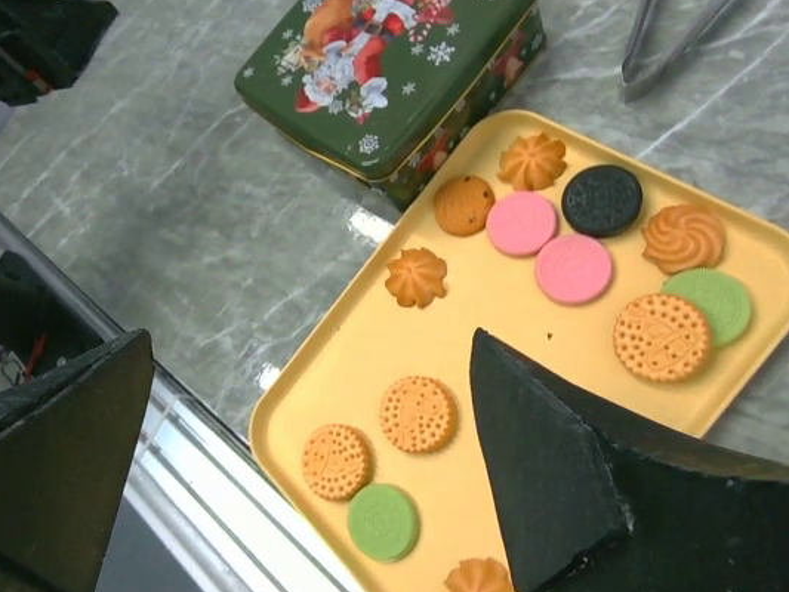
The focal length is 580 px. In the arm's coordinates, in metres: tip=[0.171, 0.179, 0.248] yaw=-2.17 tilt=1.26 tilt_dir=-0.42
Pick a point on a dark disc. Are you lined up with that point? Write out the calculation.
Dark disc: at (601, 203)
Spot straight below the gripper: (510, 423)
Gap right in the image ≈ 0.068 m
Gap up in the image ≈ 0.127 m
Image right, in the arm's axes = (cos(yaw), sin(yaw)) = (cos(-2.17), sin(-2.17)) = (-0.564, -0.826)
Image up, in the arm's axes = (-sin(yaw), cos(yaw)) = (0.826, -0.564)
Move = gap right · image right + gap up · image up = 0.068 · (-0.564, -0.826) + 0.127 · (0.826, -0.564) = (0.067, -0.128) m
Target = tip + move = (0.171, 0.179) + (0.067, -0.128) = (0.238, 0.051) m
Distance to move = √(0.067² + (-0.128)²) = 0.144 m
Lined up (within 0.02 m)? 0.144 ≥ 0.02, so no
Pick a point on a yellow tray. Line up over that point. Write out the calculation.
Yellow tray: at (370, 341)
Spot straight below the gripper: (510, 423)
Gap right in the image ≈ -0.090 m
Gap up in the image ≈ 0.059 m
Image right, in the arm's axes = (cos(yaw), sin(yaw)) = (cos(-2.17), sin(-2.17)) = (-0.564, -0.826)
Image up, in the arm's axes = (-sin(yaw), cos(yaw)) = (0.826, -0.564)
Move = gap right · image right + gap up · image up = -0.090 · (-0.564, -0.826) + 0.059 · (0.826, -0.564) = (0.099, 0.041) m
Target = tip + move = (0.171, 0.179) + (0.099, 0.041) = (0.270, 0.220) m
Distance to move = √(0.099² + 0.041²) = 0.107 m
Lined up before moving (within 0.02 m)? 0.107 ≥ 0.02, so no
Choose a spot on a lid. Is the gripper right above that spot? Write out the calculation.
Lid: at (381, 48)
Spot straight below the gripper: (510, 423)
Gap right in the image ≈ -0.050 m
Gap up in the image ≈ 0.249 m
Image right, in the arm's axes = (cos(yaw), sin(yaw)) = (cos(-2.17), sin(-2.17)) = (-0.564, -0.826)
Image up, in the arm's axes = (-sin(yaw), cos(yaw)) = (0.826, -0.564)
Move = gap right · image right + gap up · image up = -0.050 · (-0.564, -0.826) + 0.249 · (0.826, -0.564) = (0.234, -0.099) m
Target = tip + move = (0.171, 0.179) + (0.234, -0.099) = (0.405, 0.080) m
Distance to move = √(0.234² + (-0.099)²) = 0.254 m
Lined up (within 0.02 m)? 0.254 ≥ 0.02, so no
